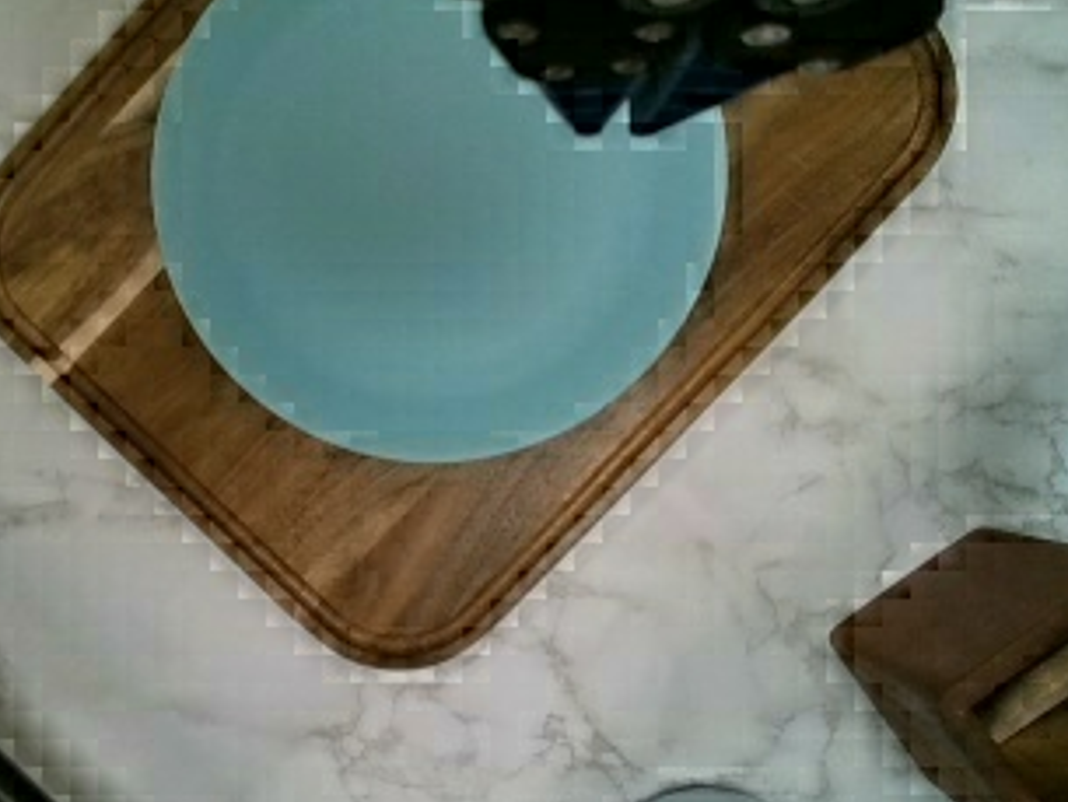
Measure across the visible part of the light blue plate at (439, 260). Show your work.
Actual span ≈ 24.4 cm
Edges: (163, 115), (663, 344)
Span in pixels = √((663 − 163)² + (344 − 115)²) = 550 px
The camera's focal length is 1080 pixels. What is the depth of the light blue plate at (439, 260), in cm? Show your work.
Distance = focal length × actual span / span in pixels = 1080 × 24.4 / 550 = 47.9 cm
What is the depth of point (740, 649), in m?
0.497
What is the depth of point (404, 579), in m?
0.497
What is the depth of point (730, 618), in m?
0.498
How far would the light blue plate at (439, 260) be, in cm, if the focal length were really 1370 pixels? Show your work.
Distance = focal length × actual span / span in pixels = 1370 × 24.4 / 550 = 60.8 cm
